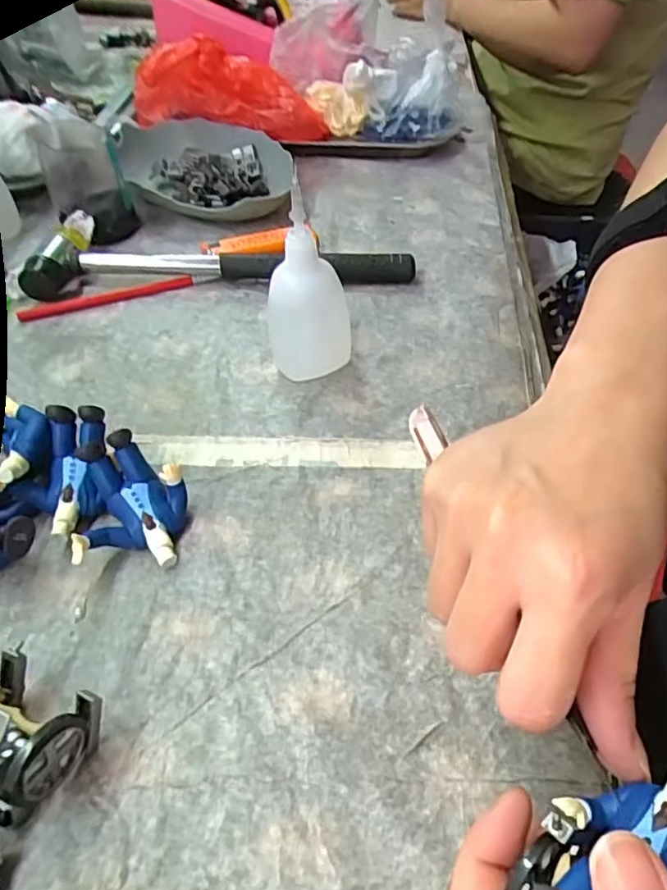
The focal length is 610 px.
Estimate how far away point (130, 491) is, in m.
0.245
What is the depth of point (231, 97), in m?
0.492
